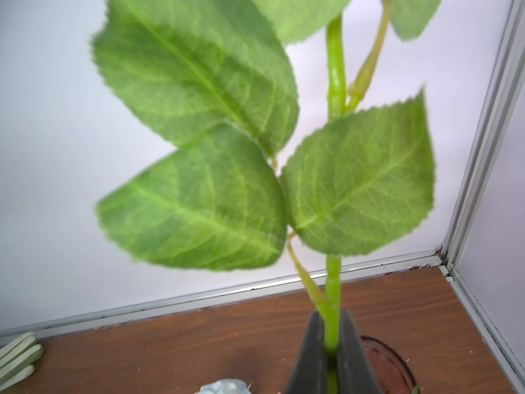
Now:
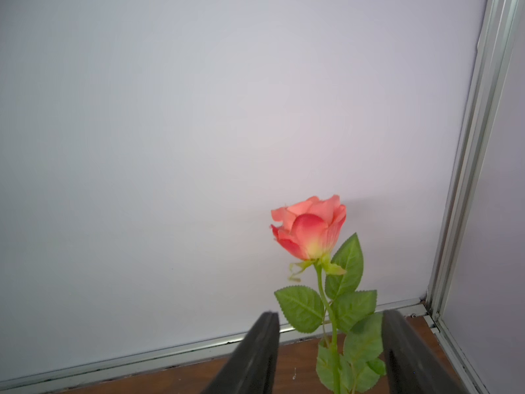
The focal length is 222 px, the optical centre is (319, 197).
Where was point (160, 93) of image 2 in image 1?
hidden
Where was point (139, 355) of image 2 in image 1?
[176, 298]
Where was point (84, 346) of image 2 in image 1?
[129, 289]
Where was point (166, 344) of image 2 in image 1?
[198, 289]
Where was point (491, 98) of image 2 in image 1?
out of view
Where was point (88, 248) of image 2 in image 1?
hidden
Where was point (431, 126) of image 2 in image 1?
[461, 61]
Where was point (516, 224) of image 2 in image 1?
out of view
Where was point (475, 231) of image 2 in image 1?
[501, 179]
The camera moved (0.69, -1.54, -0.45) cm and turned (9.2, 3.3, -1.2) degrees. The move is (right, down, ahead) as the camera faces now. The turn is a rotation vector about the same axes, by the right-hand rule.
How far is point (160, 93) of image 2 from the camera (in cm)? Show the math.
Match in image 1: hidden, so can't triangulate
Estimated depth ≈ 27.8 cm
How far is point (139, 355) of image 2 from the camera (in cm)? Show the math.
Match in image 1: (176, 298)
Lens distortion: small, but non-square pixels can throw off triangulation
Estimated depth ≈ 46.3 cm
